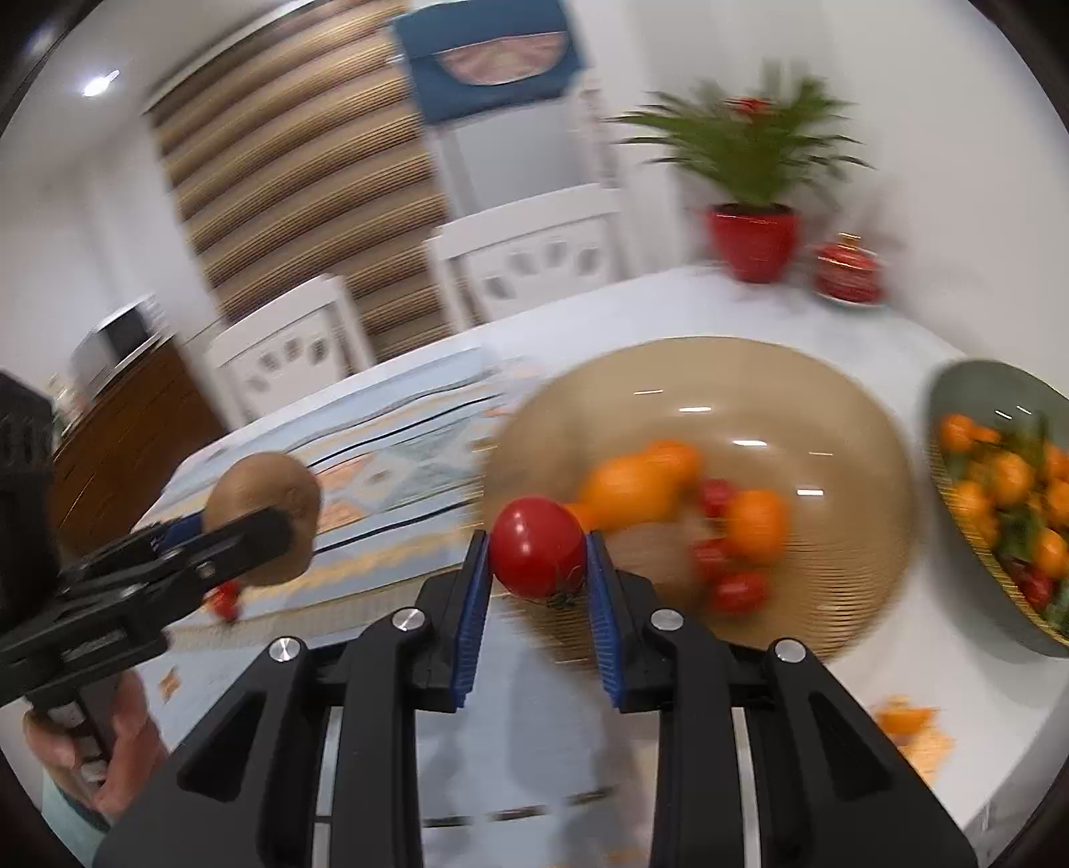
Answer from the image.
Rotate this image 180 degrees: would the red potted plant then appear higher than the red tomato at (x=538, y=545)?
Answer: no
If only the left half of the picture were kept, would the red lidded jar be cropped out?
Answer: yes
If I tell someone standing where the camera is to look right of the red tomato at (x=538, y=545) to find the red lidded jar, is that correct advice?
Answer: yes
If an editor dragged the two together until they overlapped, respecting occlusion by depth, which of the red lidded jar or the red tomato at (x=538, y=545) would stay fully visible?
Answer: the red tomato
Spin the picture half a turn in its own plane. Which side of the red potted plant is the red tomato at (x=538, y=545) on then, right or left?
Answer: right
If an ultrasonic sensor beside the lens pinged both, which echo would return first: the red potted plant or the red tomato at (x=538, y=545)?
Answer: the red tomato
